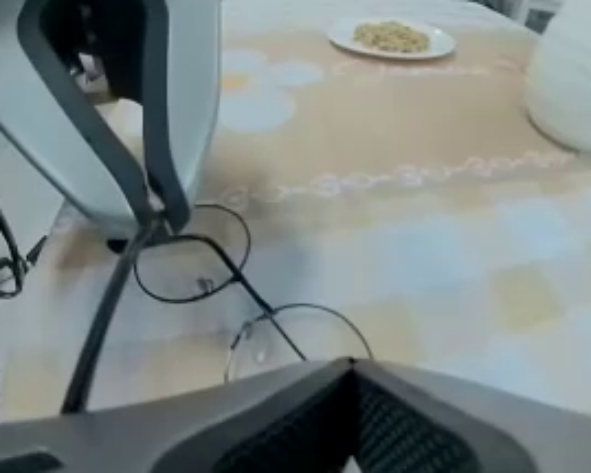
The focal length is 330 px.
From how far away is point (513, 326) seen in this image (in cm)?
12.1

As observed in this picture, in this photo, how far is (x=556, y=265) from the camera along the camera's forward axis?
0.135m

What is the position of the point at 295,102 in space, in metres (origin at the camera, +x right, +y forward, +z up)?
(-0.002, 0.254, 0.108)

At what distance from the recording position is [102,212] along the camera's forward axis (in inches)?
3.39

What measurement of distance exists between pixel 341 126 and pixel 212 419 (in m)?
0.202

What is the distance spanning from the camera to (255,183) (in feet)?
0.634

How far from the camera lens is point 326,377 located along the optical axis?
105mm

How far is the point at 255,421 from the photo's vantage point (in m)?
0.075

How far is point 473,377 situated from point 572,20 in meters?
0.239

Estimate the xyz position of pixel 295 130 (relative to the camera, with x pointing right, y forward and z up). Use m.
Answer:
(-0.001, 0.227, 0.075)

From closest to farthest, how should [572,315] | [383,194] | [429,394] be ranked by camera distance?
[429,394], [572,315], [383,194]

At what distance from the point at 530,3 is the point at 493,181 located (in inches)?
60.88

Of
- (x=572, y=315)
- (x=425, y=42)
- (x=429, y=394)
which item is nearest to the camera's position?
(x=429, y=394)

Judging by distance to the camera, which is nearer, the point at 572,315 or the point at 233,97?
the point at 572,315

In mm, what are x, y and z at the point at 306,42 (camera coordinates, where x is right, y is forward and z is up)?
(6, 349, 226)

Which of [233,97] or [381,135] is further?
[233,97]

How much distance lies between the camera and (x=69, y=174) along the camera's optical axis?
3.24 inches

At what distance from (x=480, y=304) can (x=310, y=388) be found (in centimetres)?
8.3

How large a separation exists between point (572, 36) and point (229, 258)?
262 mm

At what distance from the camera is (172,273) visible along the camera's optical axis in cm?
15.8

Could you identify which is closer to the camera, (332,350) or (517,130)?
(332,350)

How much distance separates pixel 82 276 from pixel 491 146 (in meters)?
0.263

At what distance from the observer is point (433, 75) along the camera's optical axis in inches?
11.04
